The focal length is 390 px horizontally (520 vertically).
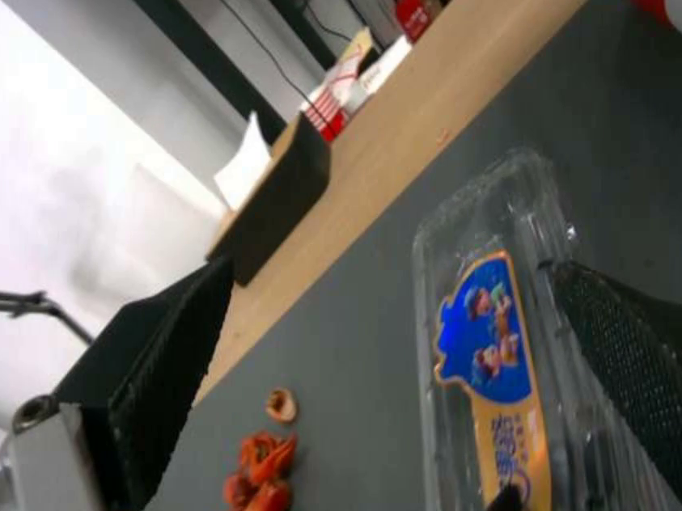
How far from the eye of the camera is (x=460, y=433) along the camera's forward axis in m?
0.244

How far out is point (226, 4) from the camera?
1.026 metres

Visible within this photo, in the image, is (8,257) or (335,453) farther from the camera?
(8,257)

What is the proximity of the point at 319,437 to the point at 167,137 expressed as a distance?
59.1 centimetres

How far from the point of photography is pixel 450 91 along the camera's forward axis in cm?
45.1

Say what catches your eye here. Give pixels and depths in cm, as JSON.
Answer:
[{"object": "box", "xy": [495, 339], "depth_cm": 24.2}]

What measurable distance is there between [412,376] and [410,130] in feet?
0.876

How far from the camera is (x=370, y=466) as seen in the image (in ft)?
0.956

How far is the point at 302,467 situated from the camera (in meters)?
0.352

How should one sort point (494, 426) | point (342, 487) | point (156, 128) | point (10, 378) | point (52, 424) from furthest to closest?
1. point (10, 378)
2. point (156, 128)
3. point (342, 487)
4. point (494, 426)
5. point (52, 424)

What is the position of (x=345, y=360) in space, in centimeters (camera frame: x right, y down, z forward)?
(0.6, 7.5, 37.5)

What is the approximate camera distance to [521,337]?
0.232 m

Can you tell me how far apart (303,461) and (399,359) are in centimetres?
11.7

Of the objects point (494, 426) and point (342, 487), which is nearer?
point (494, 426)

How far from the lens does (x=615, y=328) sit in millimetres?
94

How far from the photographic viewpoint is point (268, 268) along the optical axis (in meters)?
0.657

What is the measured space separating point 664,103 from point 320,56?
3.665ft

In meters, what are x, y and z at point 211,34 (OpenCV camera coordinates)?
(-0.305, -0.393, 0.935)
